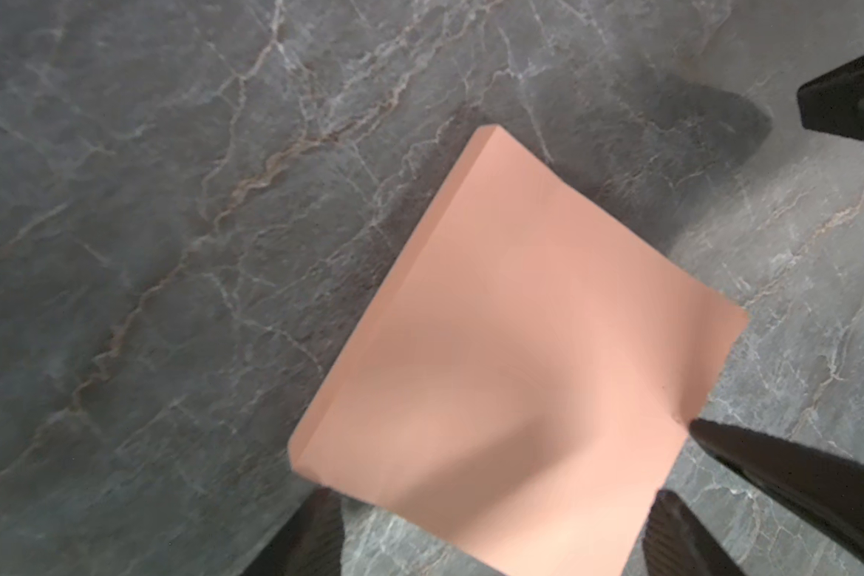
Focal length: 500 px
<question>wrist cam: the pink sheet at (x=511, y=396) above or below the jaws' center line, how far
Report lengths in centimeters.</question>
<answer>Nudge it 1.1 centimeters up.</answer>
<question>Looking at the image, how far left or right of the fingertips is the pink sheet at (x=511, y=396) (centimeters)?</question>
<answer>About 0.5 centimeters to the right.</answer>
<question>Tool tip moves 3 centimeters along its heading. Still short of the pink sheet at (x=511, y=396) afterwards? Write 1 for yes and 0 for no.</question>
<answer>0</answer>
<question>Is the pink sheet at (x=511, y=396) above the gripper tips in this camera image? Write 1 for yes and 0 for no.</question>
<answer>1.</answer>
